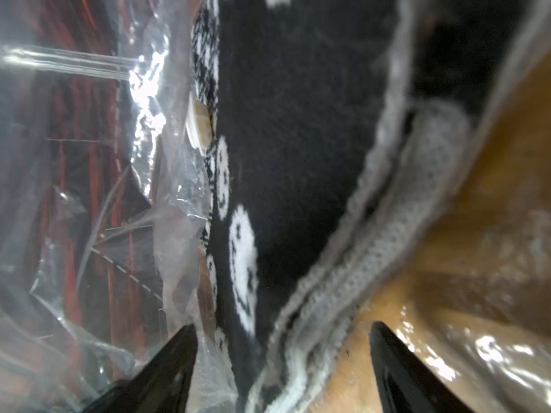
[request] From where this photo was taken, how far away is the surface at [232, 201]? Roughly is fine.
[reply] Approx. 140 mm.
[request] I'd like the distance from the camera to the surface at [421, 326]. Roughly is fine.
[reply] Approx. 94 mm.
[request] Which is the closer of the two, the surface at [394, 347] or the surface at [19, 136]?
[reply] The surface at [394, 347].
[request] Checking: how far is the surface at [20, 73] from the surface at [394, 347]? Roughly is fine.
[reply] Approx. 930 mm.
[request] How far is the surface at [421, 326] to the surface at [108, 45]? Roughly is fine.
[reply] Approx. 830 mm.
